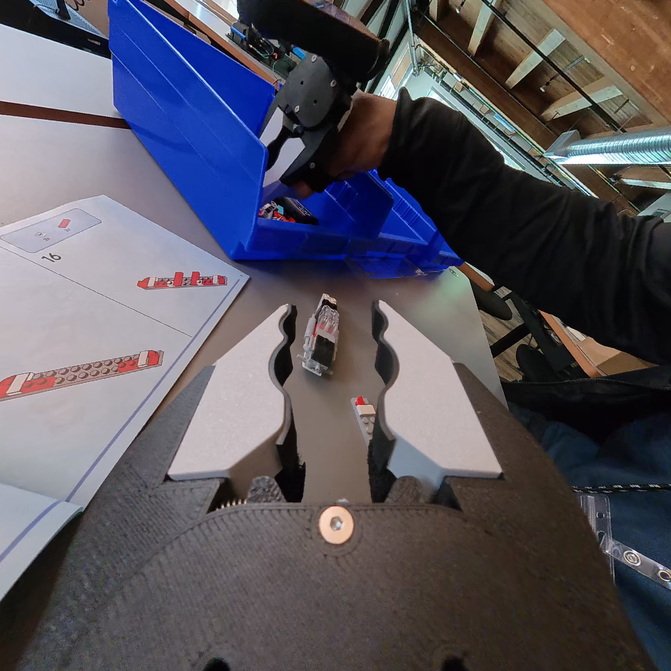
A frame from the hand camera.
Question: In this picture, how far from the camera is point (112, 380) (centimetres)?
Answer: about 14.3 cm

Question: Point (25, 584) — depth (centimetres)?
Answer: about 9.2 cm

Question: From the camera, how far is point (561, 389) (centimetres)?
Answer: about 37.5 cm

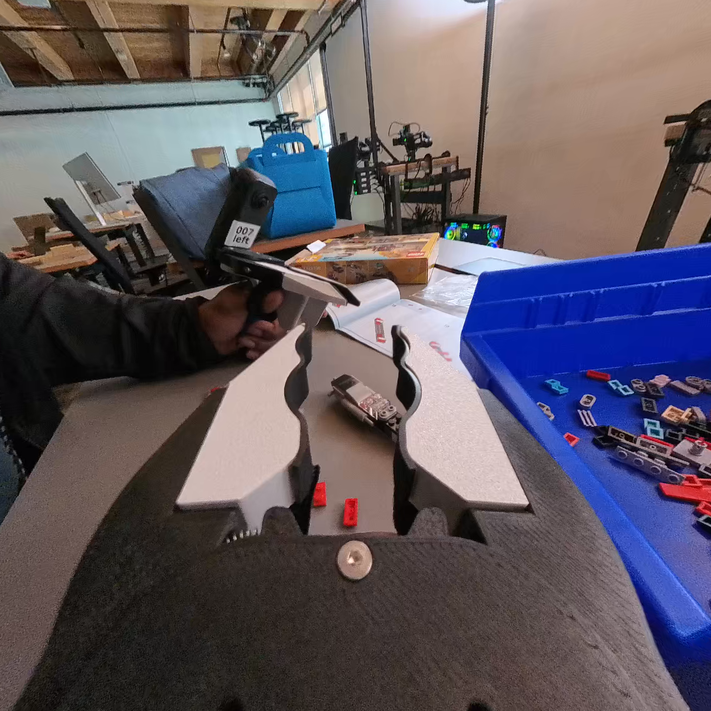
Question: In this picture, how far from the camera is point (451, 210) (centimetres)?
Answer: about 309.4 cm

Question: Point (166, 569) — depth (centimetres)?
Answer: about 5.2 cm

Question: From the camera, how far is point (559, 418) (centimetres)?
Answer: about 23.0 cm

